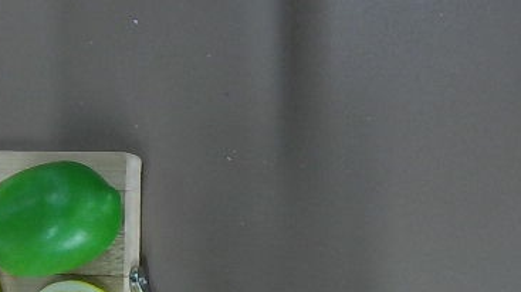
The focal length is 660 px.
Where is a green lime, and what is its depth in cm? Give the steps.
Position in the image: (51, 219)
Endpoints: (40, 163), (62, 273)
Apparent span = sqrt((62 - 40)**2 + (273 - 163)**2) = 112 px
Real span ~ 5.3 cm
Distance from the camera = focal length * real span / apparent span = 660 * 5.3 / 112 = 31.2 cm
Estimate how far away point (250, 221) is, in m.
0.35
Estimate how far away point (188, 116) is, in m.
0.35
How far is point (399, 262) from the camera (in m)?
0.34
